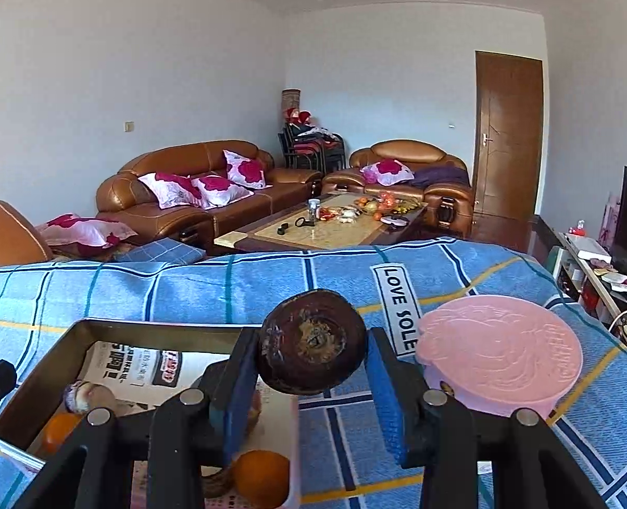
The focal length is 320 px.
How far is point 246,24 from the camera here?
10.534ft

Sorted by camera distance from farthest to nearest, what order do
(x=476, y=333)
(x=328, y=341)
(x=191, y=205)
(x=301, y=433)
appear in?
(x=191, y=205) → (x=301, y=433) → (x=476, y=333) → (x=328, y=341)

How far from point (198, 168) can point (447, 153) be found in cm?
272.6

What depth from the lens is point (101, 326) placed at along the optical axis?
237 millimetres

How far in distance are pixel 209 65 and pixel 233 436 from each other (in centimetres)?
370.2

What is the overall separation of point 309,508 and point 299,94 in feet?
15.470

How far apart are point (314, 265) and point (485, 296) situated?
166mm

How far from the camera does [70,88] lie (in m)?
1.673

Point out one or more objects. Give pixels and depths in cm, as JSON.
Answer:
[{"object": "checked blue cloth", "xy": [377, 468], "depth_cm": 16.8}, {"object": "box", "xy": [97, 326], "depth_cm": 23.7}, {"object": "pink round lid", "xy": [499, 354], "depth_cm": 14.7}]

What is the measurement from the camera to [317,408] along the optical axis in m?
0.220

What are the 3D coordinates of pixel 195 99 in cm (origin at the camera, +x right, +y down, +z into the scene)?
(-121.8, -159.8, 286.6)

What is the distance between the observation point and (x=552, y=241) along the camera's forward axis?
2760mm

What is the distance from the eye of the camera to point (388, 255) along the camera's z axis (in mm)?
331

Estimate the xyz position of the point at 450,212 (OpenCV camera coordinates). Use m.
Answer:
(1.313, -0.399, 2.851)

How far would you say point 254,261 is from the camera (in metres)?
0.321

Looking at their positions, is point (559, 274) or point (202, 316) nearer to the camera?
point (202, 316)

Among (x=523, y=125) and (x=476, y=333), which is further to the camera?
(x=523, y=125)

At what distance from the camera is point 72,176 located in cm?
191.0
